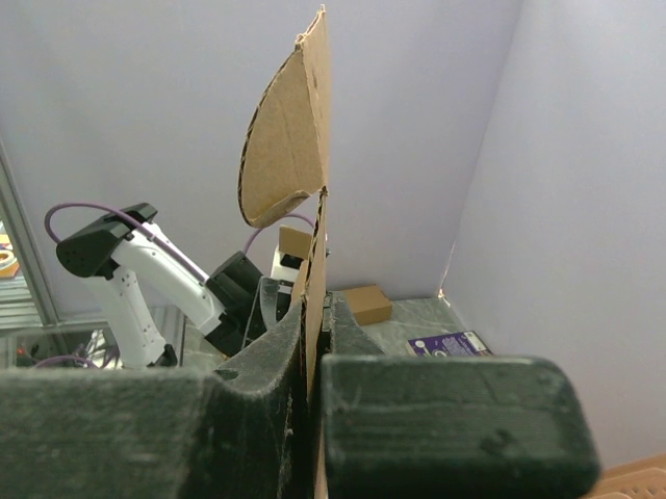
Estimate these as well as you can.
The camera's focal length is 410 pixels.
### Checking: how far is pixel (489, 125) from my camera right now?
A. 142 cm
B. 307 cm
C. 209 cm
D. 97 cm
D.

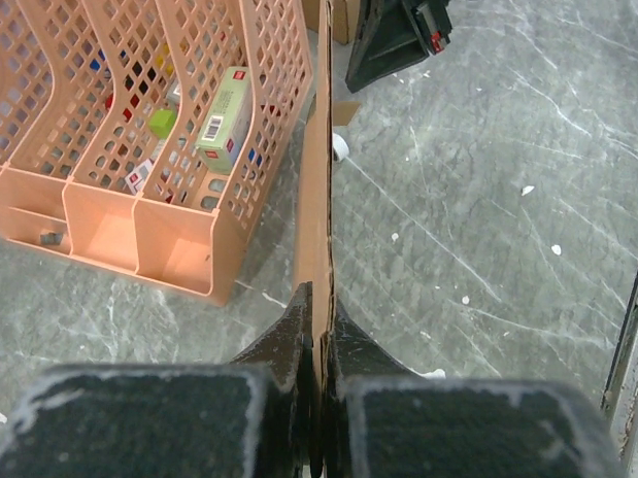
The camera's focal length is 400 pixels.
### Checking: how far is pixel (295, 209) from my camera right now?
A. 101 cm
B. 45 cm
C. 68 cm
B.

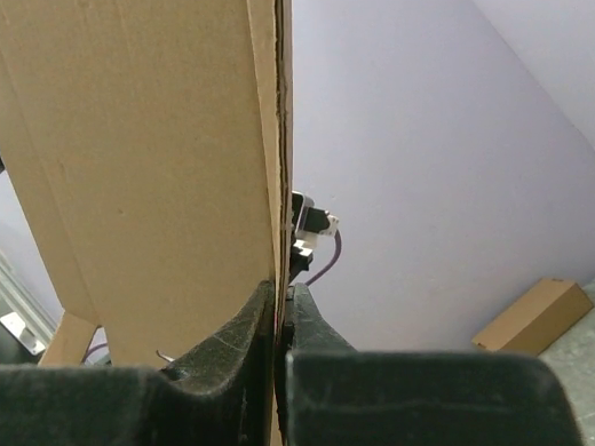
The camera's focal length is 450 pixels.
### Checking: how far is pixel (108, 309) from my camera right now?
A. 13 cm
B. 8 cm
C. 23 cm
C.

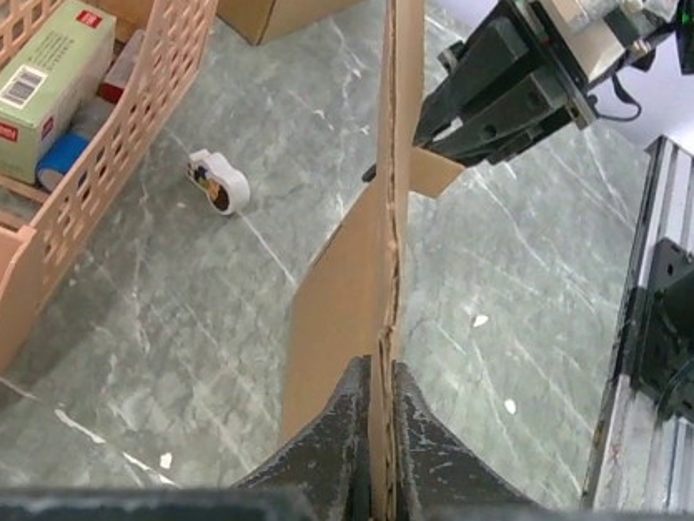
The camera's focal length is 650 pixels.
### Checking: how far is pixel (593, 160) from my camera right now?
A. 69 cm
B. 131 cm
A.

